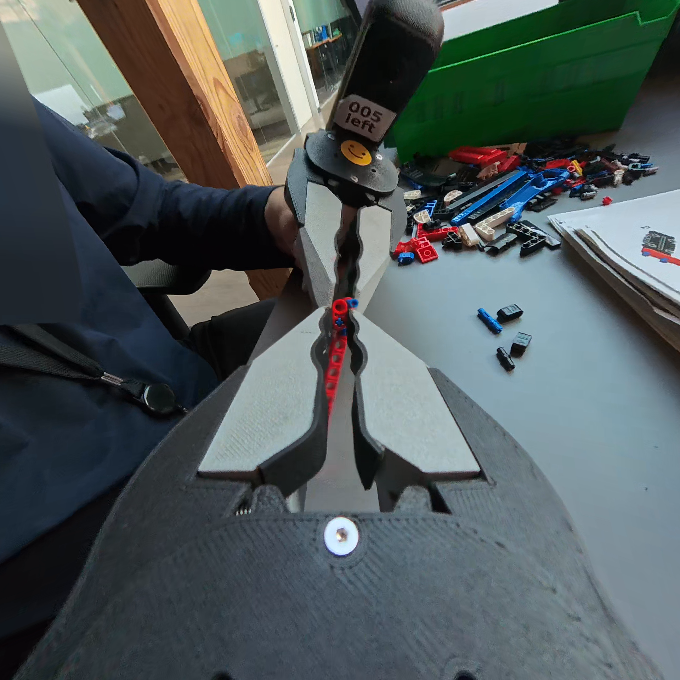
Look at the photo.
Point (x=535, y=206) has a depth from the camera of 11.2 in.
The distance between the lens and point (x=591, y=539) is 4.9 in.
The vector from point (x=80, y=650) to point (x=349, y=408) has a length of 6.5 in.
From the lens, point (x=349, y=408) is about 7.8 in away.
